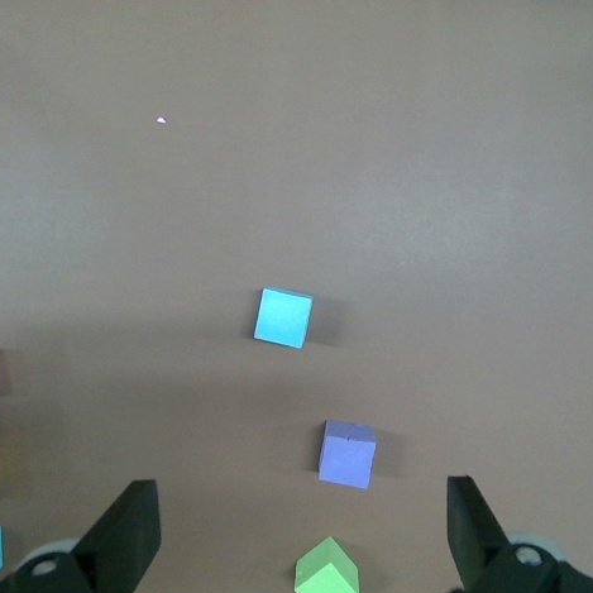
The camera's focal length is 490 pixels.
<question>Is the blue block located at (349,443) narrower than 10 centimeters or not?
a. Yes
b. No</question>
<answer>a. Yes</answer>
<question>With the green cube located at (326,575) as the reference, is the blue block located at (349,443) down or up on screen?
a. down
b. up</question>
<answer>b. up</answer>
